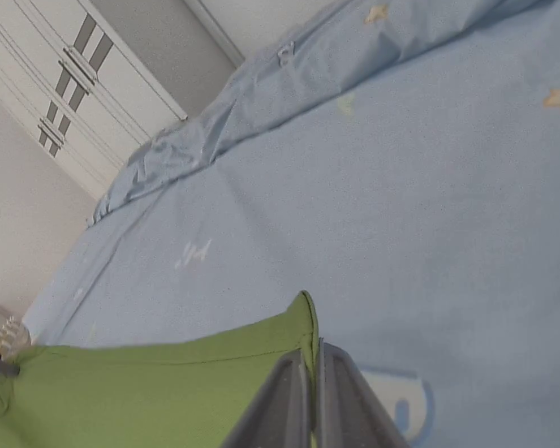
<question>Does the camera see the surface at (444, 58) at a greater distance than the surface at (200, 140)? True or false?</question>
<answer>false</answer>
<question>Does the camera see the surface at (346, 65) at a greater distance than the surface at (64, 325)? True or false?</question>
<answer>false</answer>
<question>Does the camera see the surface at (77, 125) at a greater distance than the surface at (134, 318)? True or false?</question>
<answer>true</answer>
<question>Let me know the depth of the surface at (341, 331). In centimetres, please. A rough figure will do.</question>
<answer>roughly 13 centimetres</answer>
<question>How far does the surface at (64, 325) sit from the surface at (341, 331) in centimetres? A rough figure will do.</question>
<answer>roughly 53 centimetres</answer>
